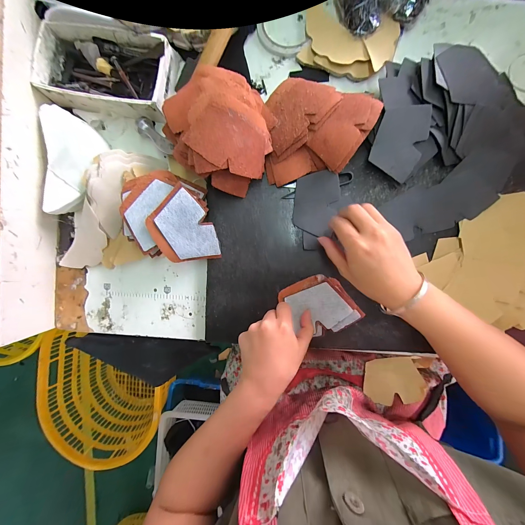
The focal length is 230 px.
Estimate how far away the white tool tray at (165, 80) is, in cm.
34.3
